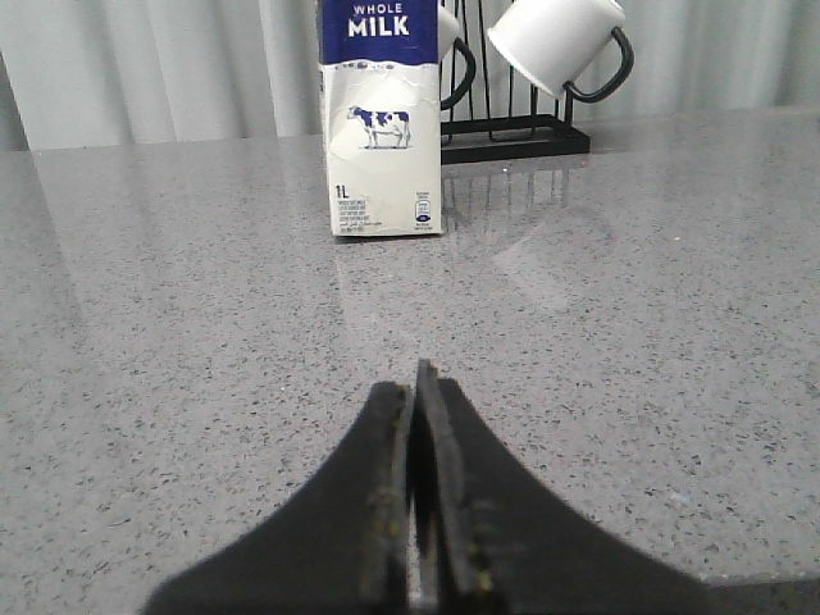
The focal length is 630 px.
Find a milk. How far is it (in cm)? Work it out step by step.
Pixel: (377, 45)
Edge pixels: (322, 118), (439, 116)
Size in pixels = √((439 − 322)² + (118 − 116)²) = 117 px
Actual size ≈ 7.2 cm
Depth = focal length × actual size ÷ size in pixels = 630 × 7.2 ÷ 117 = 38.8 cm
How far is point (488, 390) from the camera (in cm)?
26.3
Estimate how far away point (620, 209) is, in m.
0.454
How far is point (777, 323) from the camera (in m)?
0.297
